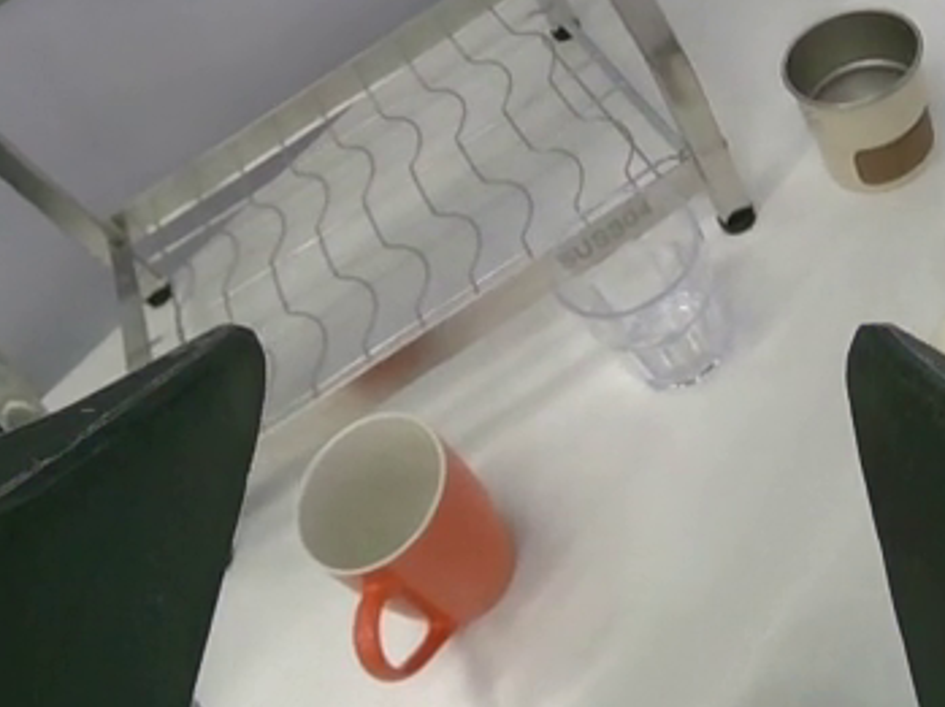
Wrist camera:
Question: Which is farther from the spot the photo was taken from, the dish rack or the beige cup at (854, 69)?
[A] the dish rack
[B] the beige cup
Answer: [A] the dish rack

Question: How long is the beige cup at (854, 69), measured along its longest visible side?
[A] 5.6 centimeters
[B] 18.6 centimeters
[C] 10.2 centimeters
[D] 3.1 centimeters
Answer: [C] 10.2 centimeters

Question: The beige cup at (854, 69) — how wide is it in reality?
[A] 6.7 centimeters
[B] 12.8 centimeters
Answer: [A] 6.7 centimeters

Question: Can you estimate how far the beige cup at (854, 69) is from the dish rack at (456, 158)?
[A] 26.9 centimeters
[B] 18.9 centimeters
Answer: [A] 26.9 centimeters

